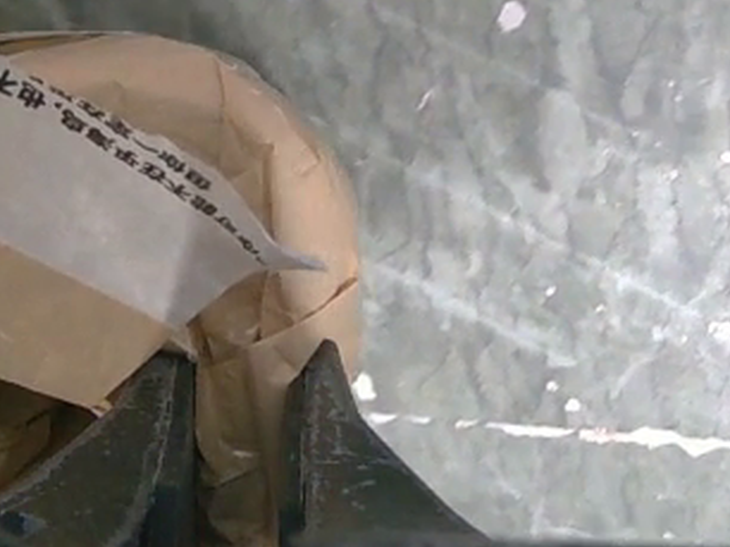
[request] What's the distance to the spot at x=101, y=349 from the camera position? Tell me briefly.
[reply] That's 11.5cm.
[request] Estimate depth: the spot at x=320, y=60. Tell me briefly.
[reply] The spot at x=320, y=60 sits about 24.6cm away.
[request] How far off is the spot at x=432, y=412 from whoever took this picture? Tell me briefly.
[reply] I'd estimate 27.8cm.
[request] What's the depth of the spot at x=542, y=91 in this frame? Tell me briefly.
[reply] 24.7cm, roughly.
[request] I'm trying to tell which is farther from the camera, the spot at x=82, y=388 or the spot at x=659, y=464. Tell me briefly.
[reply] Probably the spot at x=659, y=464.
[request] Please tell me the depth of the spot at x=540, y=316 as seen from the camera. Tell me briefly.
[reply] 26.7cm from the camera.
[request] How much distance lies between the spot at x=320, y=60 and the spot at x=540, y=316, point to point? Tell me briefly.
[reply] Roughly 9.4cm.
